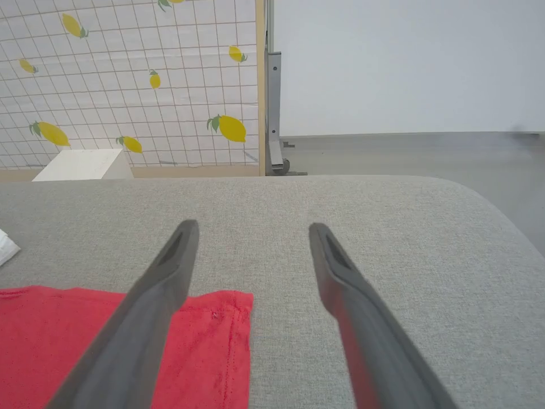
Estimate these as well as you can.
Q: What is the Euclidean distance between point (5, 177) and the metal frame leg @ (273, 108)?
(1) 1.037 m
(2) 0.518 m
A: 1
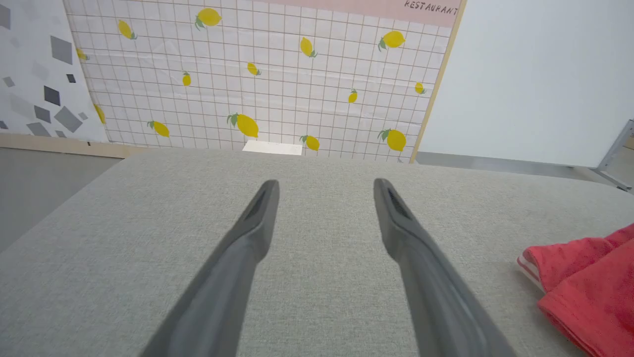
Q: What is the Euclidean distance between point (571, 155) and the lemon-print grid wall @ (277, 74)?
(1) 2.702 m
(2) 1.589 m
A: 2
